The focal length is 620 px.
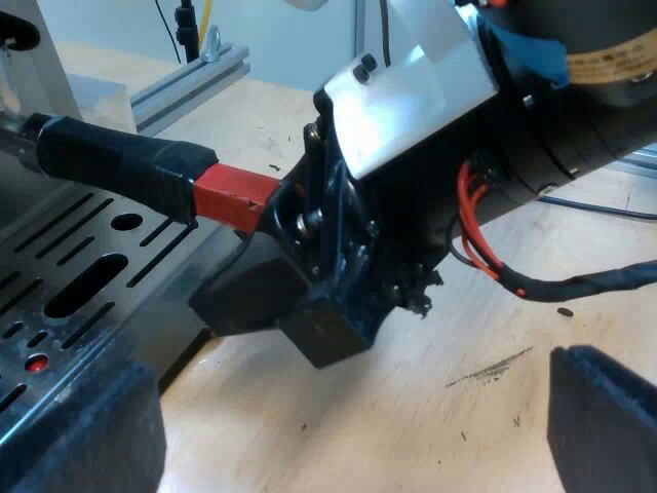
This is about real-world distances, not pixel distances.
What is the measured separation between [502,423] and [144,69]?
584mm

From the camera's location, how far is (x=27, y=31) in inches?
11.08

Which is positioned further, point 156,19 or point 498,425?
point 156,19

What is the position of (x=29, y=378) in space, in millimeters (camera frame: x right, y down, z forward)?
(-140, 53, 286)

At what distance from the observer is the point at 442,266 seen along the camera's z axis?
44.6 cm

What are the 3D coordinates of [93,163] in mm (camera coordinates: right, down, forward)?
(-95, -39, 246)

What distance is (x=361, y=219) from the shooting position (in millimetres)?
184

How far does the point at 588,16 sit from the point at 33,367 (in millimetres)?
273

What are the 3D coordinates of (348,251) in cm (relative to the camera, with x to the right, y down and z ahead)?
(0.3, -0.3, 17.2)

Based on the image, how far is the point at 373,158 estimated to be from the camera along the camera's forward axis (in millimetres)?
186

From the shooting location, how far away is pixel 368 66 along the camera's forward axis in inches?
7.96

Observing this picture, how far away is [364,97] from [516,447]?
217mm

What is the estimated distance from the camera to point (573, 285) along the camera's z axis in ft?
0.611

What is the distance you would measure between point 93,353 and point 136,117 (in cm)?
32.2

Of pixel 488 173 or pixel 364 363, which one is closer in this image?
pixel 488 173

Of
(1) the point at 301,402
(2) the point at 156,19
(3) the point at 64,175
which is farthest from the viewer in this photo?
(2) the point at 156,19

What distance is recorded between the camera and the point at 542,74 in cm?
16.4

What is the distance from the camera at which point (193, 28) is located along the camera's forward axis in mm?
994

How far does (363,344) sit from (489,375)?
8.88 inches

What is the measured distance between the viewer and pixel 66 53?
0.757 metres

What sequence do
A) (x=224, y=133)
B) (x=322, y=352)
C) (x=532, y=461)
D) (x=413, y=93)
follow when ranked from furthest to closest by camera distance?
1. (x=224, y=133)
2. (x=532, y=461)
3. (x=413, y=93)
4. (x=322, y=352)

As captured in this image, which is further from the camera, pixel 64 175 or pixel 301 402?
pixel 301 402

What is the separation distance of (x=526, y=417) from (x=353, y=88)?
0.736ft
